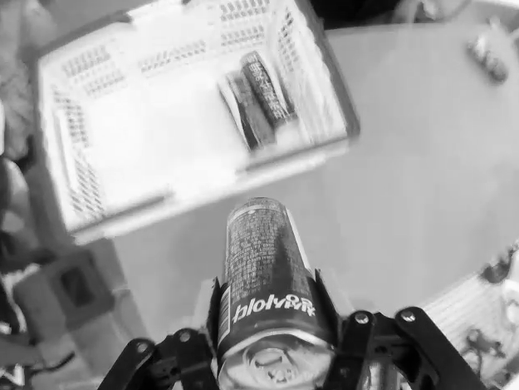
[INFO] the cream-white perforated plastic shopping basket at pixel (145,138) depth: 51.2cm
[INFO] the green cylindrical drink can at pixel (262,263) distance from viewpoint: 14.0cm
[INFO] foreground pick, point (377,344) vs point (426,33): point (377,344)
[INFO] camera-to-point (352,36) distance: 56.2cm
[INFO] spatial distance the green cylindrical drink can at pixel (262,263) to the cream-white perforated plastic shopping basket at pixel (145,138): 44.6cm
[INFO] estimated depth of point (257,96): 48.7cm
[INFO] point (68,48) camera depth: 31.5cm
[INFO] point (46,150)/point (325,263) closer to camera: point (46,150)
